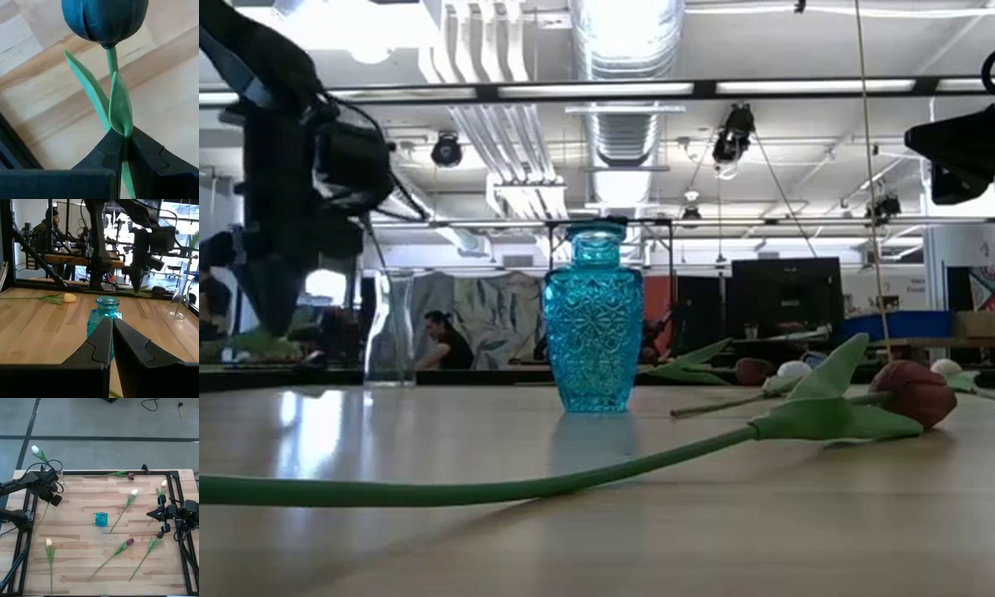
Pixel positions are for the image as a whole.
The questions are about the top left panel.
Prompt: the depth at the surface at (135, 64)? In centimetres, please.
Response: approximately 15.0 centimetres

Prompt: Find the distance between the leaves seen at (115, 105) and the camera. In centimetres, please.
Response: approximately 9.5 centimetres

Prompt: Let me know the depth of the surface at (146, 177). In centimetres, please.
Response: approximately 6.5 centimetres

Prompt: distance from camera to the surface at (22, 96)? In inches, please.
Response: approximately 6.3 inches

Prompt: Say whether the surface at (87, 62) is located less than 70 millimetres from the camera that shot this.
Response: nope

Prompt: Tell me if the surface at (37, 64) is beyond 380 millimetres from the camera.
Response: nope

